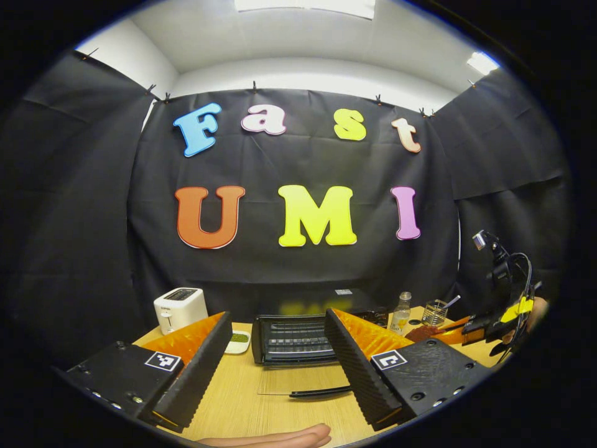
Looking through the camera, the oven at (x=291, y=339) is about 48.6 cm away.
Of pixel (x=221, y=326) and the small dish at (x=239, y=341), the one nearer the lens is pixel (x=221, y=326).
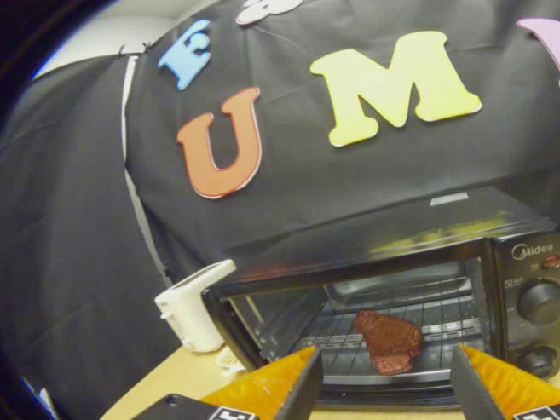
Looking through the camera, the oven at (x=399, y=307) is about 35.8 cm away.
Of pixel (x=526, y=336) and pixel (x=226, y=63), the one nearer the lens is pixel (x=526, y=336).
